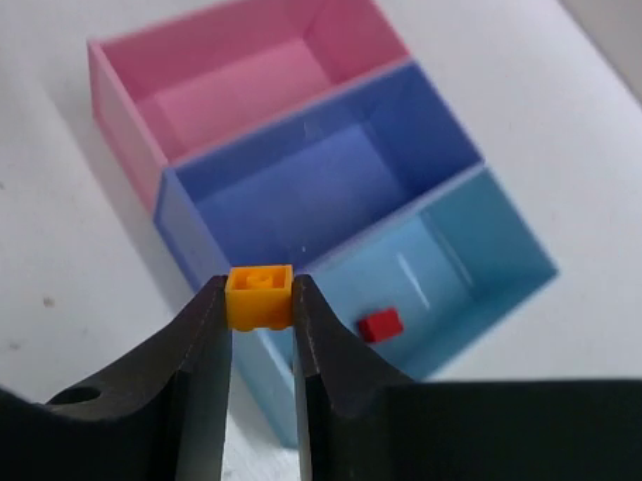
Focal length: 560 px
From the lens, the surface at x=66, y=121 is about 0.31 meters away.
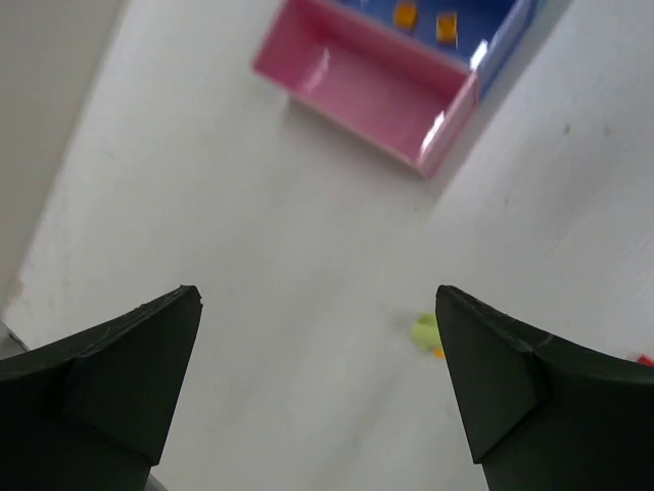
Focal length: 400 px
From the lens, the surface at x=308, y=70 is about 0.38 meters away.
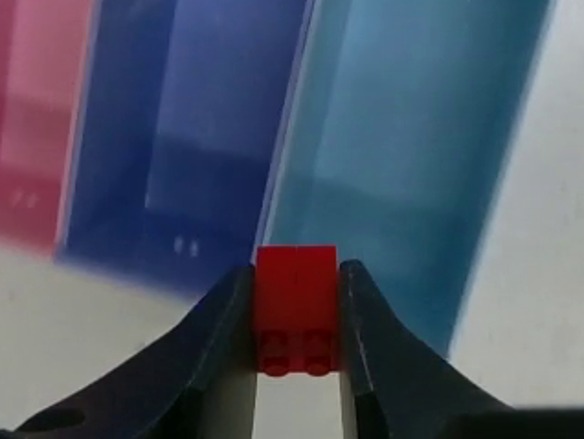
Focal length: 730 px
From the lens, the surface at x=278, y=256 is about 0.13 meters away.
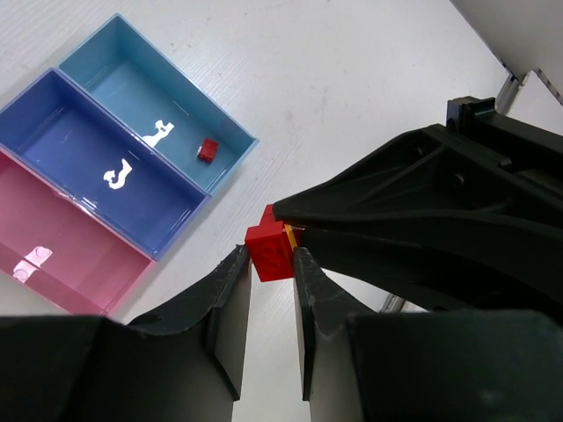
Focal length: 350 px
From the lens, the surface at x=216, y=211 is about 0.39 meters away.
